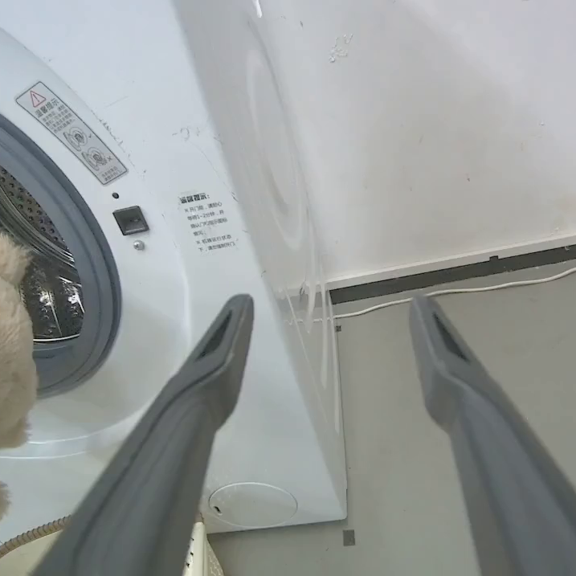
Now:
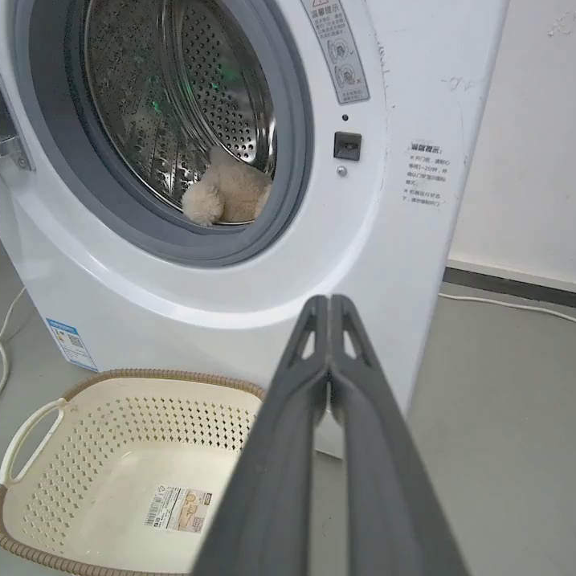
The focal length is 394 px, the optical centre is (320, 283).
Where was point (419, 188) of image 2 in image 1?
[209, 235]
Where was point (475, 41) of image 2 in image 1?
[182, 90]
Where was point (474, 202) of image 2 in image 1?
[337, 221]
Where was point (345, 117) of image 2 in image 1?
[115, 195]
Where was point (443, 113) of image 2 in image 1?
[191, 161]
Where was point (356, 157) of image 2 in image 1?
[145, 228]
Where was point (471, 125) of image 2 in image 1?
[221, 163]
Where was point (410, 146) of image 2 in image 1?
[180, 201]
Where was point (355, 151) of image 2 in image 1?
[142, 222]
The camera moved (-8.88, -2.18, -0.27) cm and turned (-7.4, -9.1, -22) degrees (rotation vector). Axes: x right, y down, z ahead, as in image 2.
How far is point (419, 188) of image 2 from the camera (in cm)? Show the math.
Match in image 1: (209, 235)
Lens distortion: small
Without the rotation = (209, 235) rotated by (7.4, 9.1, 22) degrees = (306, 159)
Shift in x = 306 − 419 = -113 px
Pixels from centre = 306 − 320 = -14 px
Depth = (focal length × move right − pixels from centre × move ahead) ÷ shift = (394 × (-8.88) − (-14) × (-0.27)) ÷ (-113) = (-3498.72 − 3.78) ÷ (-113) = -3502.5 ÷ (-113) = 31.0 cm
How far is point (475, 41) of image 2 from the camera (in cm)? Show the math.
Match in image 1: (182, 90)
Lens distortion: small
Without the rotation = (182, 90) rotated by (7.4, 9.1, 22) degrees = (335, 1)
Shift in x = 335 − 475 = -140 px
Pixels from centre = 335 − 320 = 15 px
Depth = (focal length × move right − pixels from centre × move ahead) ÷ shift = (394 × (-8.88) − 15 × (-0.27)) ÷ (-140) = (-3498.72 − (-4.05)) ÷ (-140) = -3494.67 ÷ (-140) = 25.0 cm
